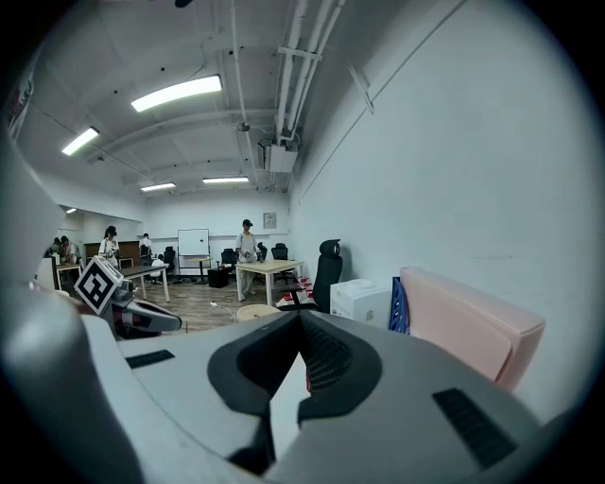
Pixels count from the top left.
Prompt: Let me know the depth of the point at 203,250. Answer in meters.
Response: Depth: 4.476 meters.

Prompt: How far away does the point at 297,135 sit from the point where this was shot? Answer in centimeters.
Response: Roughly 233.5 centimeters.

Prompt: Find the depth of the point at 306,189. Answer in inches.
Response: Around 105.4 inches.

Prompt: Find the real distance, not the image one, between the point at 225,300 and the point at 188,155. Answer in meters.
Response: Looks like 3.729 meters.

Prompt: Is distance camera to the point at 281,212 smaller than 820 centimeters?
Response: Yes

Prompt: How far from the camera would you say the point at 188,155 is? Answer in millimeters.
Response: Approximately 2826 millimeters.

